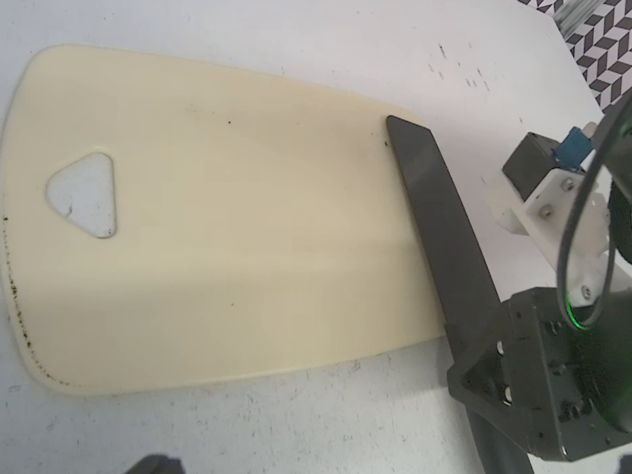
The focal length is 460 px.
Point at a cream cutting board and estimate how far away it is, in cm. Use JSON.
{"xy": [260, 266], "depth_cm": 27.3}
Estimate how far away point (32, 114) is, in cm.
24.4
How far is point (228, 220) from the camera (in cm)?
27.5
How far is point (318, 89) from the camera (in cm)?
38.0
